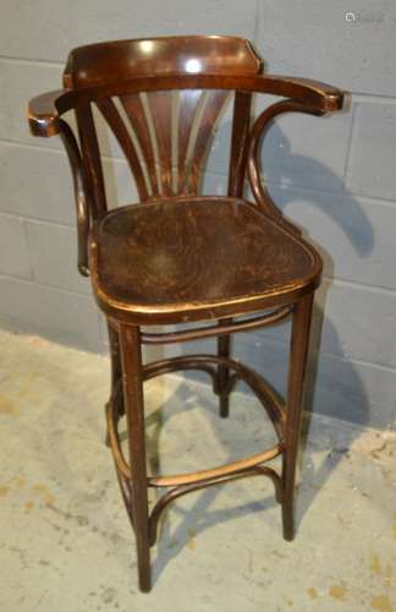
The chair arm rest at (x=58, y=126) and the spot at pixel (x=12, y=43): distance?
around 0.56 m
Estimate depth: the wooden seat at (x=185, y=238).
around 1.48 m
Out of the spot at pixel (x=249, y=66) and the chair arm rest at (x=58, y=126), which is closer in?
the chair arm rest at (x=58, y=126)
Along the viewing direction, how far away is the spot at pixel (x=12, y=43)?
around 1.79 m
